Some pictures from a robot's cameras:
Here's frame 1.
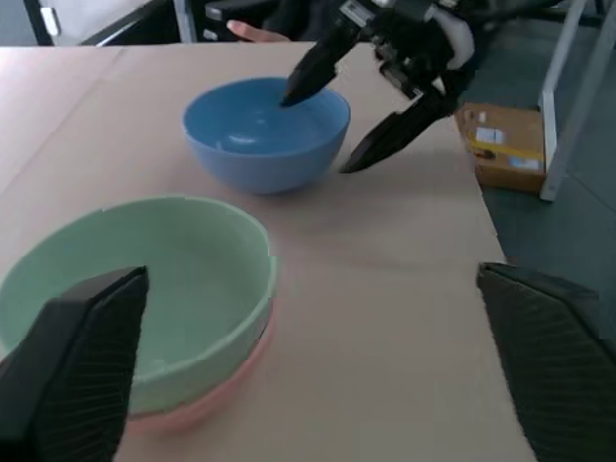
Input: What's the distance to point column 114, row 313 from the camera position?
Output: About 79mm.
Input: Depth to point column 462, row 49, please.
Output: I'd say 333mm.
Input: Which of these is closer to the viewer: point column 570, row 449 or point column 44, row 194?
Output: That's point column 570, row 449.
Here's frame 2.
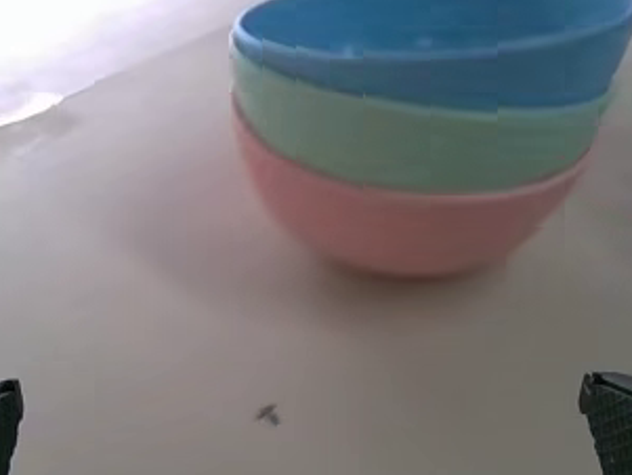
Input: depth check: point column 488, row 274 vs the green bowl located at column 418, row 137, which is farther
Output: Looks like point column 488, row 274.
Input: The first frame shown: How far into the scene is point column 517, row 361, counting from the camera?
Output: Its depth is about 91mm.
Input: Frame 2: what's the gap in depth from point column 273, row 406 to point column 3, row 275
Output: Approximately 44mm.
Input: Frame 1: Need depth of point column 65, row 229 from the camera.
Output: Maybe 270mm.
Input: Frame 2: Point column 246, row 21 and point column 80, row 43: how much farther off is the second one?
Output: Depth difference is 171mm.
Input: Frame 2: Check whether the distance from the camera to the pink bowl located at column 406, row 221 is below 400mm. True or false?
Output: true
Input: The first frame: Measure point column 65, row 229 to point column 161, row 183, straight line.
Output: Around 150mm, point to point.
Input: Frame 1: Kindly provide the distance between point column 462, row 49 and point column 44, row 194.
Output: I get 336mm.
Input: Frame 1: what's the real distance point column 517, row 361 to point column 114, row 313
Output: Approximately 69mm.
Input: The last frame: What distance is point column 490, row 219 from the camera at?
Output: 270mm or so.
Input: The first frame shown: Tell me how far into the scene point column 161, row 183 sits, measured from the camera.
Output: It's 415mm away.
